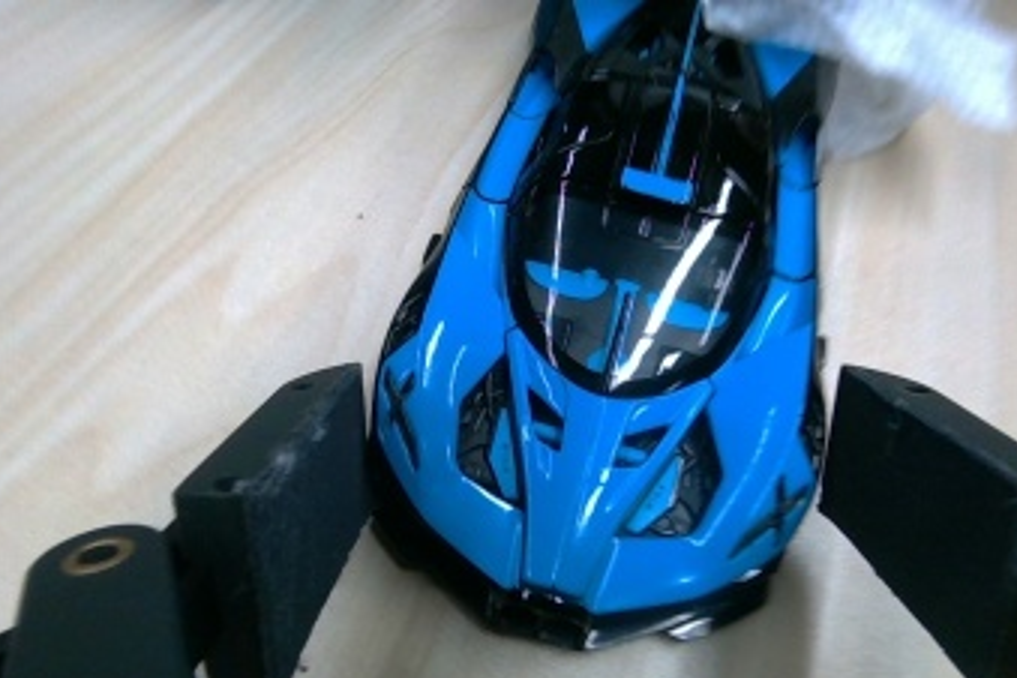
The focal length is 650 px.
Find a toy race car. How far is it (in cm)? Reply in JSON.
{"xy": [598, 409], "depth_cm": 8.3}
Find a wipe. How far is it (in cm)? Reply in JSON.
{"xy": [922, 52], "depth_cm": 12.8}
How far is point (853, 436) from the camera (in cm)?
8.4
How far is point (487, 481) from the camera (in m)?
0.082
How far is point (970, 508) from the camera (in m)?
0.067
